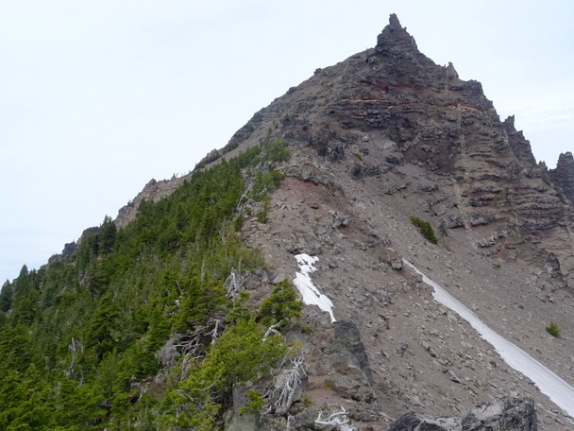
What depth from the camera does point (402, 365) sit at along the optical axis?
2442 centimetres

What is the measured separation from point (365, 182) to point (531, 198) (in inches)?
1076

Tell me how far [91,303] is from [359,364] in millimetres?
25815

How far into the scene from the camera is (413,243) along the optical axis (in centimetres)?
5105

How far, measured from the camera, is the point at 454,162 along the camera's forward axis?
71.0 meters

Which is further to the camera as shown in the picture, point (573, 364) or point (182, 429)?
point (573, 364)

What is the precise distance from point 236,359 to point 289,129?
177 ft

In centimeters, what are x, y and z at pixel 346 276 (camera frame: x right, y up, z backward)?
(405, -417, -3285)

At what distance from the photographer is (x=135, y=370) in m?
20.7

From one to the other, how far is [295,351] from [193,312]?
19.5ft

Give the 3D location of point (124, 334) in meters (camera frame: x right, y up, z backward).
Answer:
(-9.26, -6.77, -27.79)

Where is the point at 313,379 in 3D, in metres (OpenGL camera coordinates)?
(1.00, -6.07, -17.64)

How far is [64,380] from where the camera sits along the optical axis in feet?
66.5

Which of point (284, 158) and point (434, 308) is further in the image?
point (284, 158)

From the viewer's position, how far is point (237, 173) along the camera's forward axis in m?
52.2

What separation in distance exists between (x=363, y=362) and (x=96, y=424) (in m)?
11.4

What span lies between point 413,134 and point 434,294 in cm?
3785

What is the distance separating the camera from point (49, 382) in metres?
24.6

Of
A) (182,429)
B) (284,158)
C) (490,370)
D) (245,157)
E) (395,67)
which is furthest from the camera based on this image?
(395,67)

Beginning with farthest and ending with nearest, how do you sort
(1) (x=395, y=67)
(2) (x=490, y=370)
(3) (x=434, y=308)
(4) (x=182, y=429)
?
1. (1) (x=395, y=67)
2. (3) (x=434, y=308)
3. (2) (x=490, y=370)
4. (4) (x=182, y=429)

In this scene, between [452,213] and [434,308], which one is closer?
[434,308]

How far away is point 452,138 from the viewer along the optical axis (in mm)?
72115

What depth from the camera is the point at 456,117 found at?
7389cm
